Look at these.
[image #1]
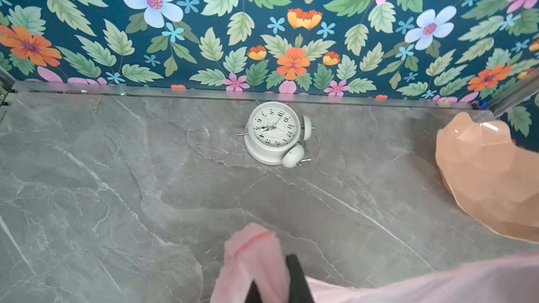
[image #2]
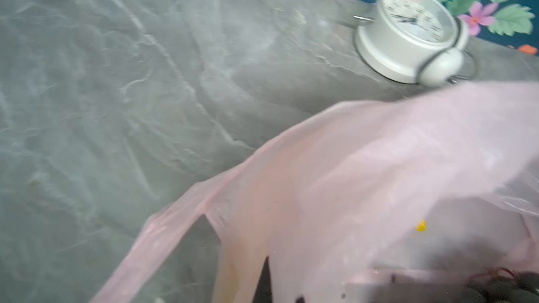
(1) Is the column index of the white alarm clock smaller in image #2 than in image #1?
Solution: No.
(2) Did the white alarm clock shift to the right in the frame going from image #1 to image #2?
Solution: Yes.
